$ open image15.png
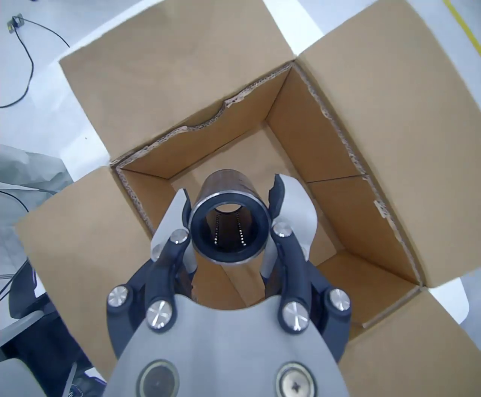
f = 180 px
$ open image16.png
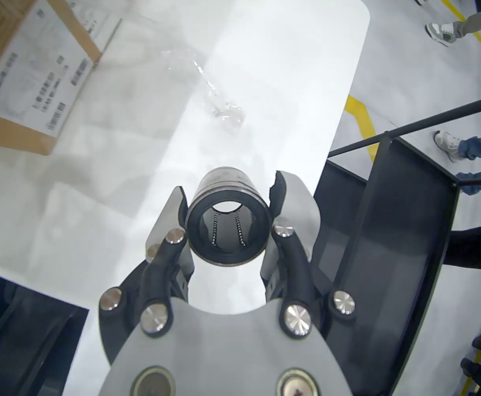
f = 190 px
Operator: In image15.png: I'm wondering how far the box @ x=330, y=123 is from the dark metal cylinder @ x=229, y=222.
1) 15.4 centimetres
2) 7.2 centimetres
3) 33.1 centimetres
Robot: 1) 15.4 centimetres
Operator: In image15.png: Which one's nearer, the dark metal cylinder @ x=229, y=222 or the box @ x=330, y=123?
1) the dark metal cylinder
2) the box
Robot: 1) the dark metal cylinder
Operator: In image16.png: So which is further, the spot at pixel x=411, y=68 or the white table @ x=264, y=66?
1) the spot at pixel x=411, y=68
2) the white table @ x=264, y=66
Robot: 1) the spot at pixel x=411, y=68
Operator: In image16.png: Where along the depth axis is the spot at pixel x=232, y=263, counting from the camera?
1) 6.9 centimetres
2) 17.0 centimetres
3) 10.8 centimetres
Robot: 3) 10.8 centimetres
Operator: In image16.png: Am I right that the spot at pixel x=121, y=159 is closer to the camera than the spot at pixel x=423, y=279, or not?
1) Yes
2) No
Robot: 1) Yes
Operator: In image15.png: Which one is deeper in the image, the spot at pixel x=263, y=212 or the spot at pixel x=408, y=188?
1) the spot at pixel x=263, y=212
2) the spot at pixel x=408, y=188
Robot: 2) the spot at pixel x=408, y=188
